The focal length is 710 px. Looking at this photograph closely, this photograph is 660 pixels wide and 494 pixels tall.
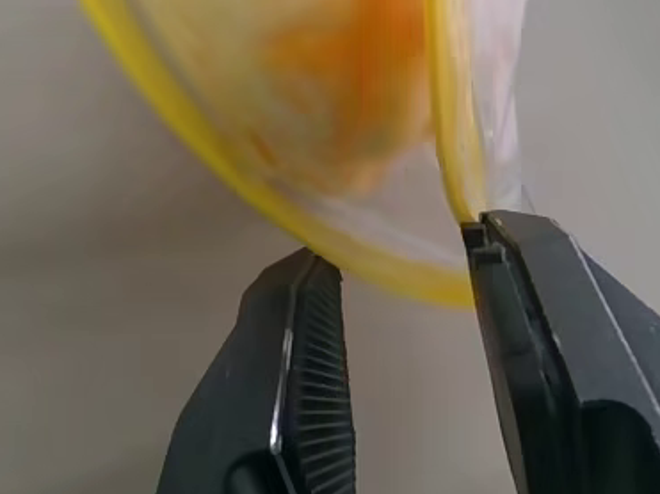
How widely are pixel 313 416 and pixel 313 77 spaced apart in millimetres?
57

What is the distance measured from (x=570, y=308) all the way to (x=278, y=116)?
0.06 metres

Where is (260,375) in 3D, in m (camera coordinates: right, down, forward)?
(-0.007, 0.013, 0.072)

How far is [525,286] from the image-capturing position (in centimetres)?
7.4

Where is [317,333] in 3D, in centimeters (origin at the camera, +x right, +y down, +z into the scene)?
(-0.1, 1.0, 8.0)

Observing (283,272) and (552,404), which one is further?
(283,272)

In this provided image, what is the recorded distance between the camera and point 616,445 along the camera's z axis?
0.201 feet

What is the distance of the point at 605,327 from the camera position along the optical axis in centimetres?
6.6

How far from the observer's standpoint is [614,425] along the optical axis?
0.201ft

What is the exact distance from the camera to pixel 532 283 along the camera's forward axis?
72 mm

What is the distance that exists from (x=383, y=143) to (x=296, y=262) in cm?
3.0

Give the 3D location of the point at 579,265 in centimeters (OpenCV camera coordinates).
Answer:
(2.6, 0.2, 7.3)

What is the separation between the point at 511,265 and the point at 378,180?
42 millimetres

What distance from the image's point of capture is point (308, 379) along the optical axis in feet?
0.24

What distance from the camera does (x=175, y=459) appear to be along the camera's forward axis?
68mm

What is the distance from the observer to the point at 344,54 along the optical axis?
0.11m

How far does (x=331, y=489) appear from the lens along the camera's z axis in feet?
0.24
